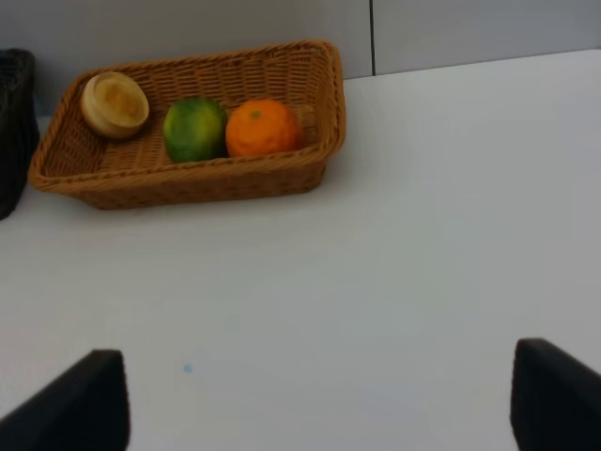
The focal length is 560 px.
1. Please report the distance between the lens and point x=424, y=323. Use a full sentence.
Point x=424, y=323 lies at roughly 43.8 centimetres from the camera.
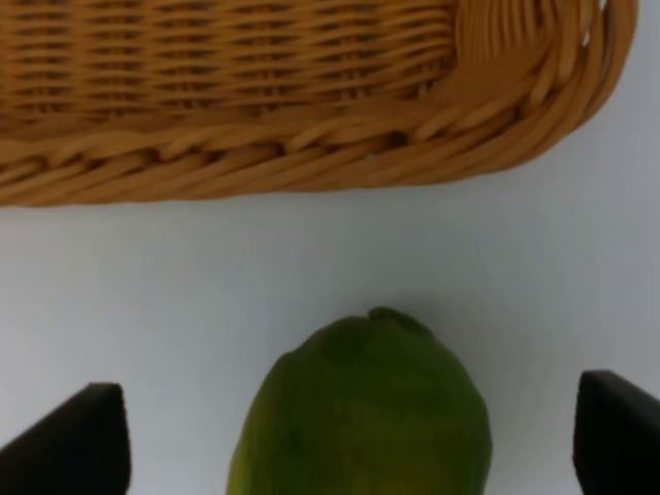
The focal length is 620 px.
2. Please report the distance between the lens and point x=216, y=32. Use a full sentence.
Point x=216, y=32 lies at roughly 20.3 centimetres from the camera.
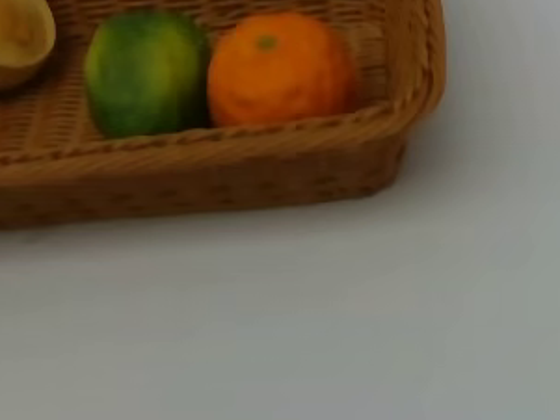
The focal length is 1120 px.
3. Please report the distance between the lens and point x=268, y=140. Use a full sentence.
Point x=268, y=140 lies at roughly 49.9 centimetres from the camera.
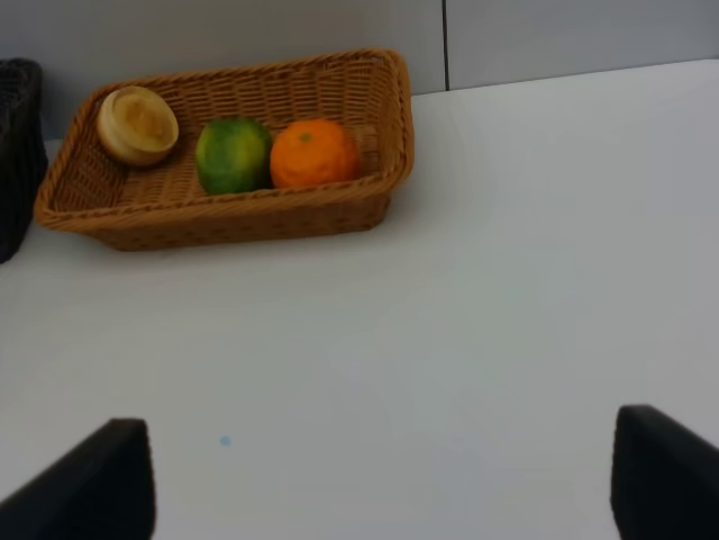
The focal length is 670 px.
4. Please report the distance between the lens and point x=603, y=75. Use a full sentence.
Point x=603, y=75 lies at roughly 65.6 centimetres from the camera.
